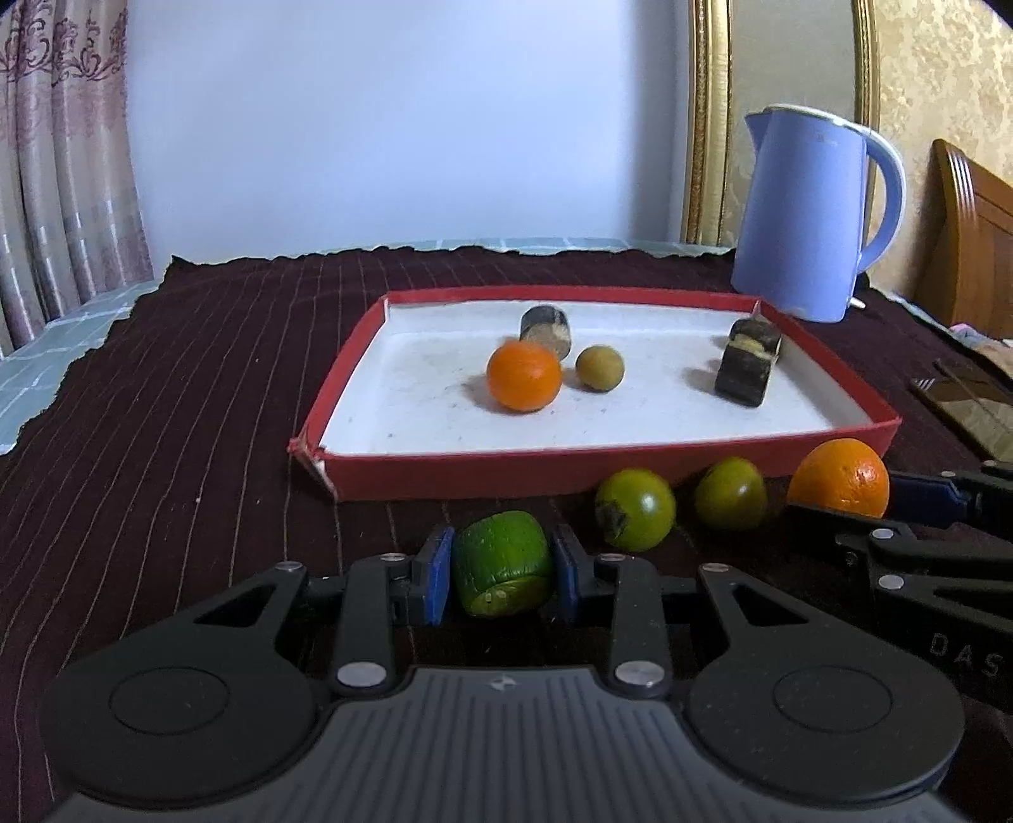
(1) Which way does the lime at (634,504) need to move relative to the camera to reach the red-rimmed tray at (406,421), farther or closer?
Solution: farther
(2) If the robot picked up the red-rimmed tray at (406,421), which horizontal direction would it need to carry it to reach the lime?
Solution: right
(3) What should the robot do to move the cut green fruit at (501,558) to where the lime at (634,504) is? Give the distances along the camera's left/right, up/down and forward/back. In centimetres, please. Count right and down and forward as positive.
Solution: 5.1, -0.7, 4.7
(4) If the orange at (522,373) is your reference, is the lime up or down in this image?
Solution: down
